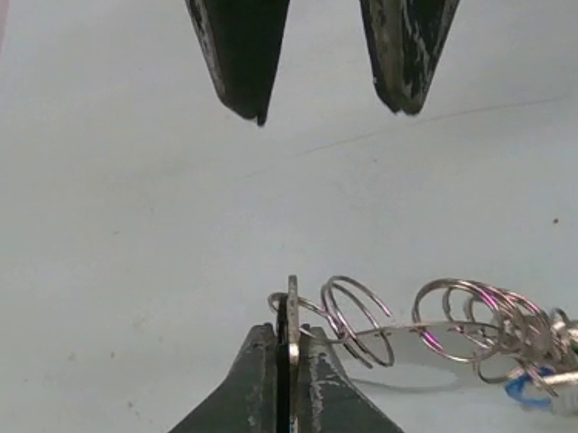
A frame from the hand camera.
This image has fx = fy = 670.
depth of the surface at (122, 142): 59.9 centimeters
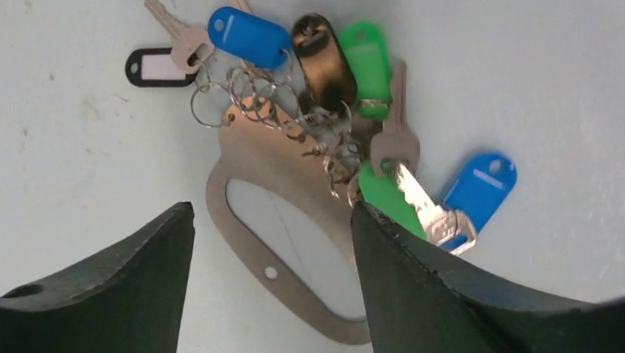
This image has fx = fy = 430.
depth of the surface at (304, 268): 23.3 centimeters
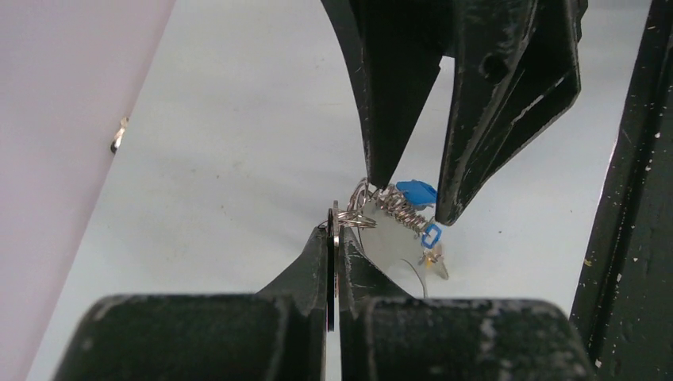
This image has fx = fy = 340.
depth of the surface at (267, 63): 51.3 centimeters
